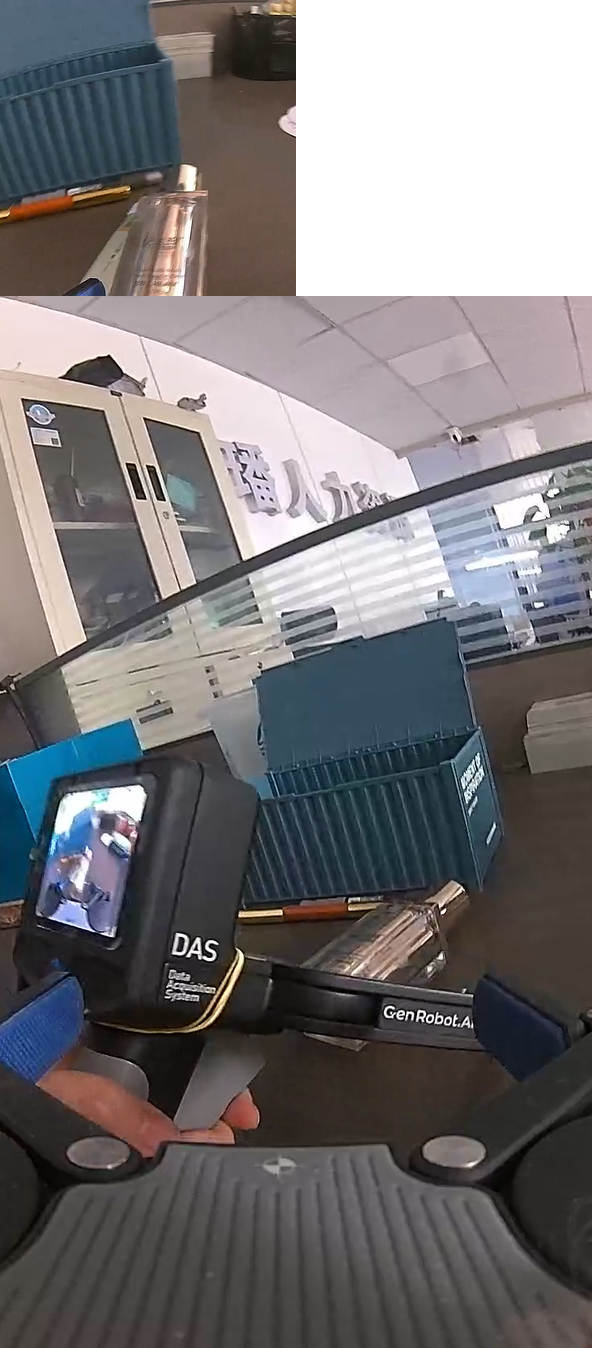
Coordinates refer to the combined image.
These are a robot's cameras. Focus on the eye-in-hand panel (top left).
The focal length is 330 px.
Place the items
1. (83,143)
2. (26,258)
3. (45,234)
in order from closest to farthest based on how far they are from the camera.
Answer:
(26,258) < (45,234) < (83,143)

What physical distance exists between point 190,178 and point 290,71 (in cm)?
36.4

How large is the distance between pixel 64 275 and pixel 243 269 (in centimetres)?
11.1

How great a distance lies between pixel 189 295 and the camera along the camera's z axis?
0.12 metres

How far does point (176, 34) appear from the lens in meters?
0.54

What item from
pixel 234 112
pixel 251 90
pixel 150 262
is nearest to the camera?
pixel 150 262

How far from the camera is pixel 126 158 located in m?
0.27

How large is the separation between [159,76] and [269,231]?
135 millimetres

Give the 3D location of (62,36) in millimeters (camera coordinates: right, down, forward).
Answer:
(-95, -120, 327)

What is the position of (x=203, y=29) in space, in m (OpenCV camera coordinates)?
(0.088, -0.210, 0.541)

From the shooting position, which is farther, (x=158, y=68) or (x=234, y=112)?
(x=234, y=112)

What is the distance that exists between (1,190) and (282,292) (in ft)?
0.77

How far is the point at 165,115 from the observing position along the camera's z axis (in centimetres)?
25.3

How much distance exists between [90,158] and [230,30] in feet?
1.30

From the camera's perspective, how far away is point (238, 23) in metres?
0.48

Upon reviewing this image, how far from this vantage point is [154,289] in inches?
4.94

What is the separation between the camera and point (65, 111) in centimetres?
24.3

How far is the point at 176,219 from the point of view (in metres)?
0.16

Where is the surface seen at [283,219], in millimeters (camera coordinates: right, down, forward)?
(90, 47, 202)

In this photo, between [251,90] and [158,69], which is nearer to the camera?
[158,69]

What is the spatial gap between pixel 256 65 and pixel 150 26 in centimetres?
23.2

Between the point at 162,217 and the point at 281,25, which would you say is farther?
the point at 281,25

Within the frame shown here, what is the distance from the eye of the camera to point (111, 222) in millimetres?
231
